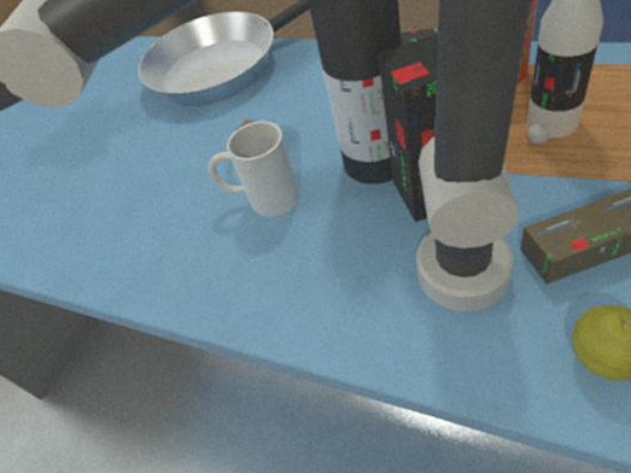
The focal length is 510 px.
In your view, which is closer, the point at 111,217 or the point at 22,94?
the point at 22,94

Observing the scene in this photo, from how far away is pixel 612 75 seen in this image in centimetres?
67.6

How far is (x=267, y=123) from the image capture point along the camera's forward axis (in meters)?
0.599

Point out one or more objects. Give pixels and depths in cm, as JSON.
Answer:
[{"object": "mug", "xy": [260, 173], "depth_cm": 58.1}, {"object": "pan", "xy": [212, 56], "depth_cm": 91.1}, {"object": "box", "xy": [609, 227], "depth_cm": 49.2}, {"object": "bottle", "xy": [568, 38], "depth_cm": 52.5}]

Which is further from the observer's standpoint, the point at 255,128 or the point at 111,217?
the point at 111,217

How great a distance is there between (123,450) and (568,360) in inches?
52.55

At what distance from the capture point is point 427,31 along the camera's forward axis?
30.64 inches

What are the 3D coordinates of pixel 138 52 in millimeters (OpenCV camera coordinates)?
(-351, -365, 987)

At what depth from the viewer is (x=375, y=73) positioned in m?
0.514

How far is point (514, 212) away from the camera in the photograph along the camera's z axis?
1.317 ft

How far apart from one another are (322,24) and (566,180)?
329 mm

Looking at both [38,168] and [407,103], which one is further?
[38,168]

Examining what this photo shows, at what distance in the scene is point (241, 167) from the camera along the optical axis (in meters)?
0.579

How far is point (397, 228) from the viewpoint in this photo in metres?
0.590

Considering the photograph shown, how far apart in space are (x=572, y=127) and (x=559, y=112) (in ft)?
0.115

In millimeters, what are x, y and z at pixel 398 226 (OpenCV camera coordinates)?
(97, -12, 592)

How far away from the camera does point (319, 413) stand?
4.587ft

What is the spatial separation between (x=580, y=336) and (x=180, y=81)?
73.3cm
